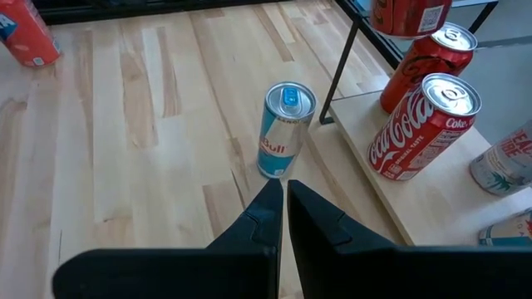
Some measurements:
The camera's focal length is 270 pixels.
width (the Coca-Cola can near (431, 119)) = 6.3 cm
the Coca-Cola can near (431, 119)–the blue Red Bull can near (291, 99) distance = 13.0 cm
the Coca-Cola can near (431, 119) major axis length = 13.0 cm
estimated depth of the Coca-Cola can near (431, 119) = 24.3 cm
camera range to the blue Red Bull can near (291, 99) = 27.5 cm
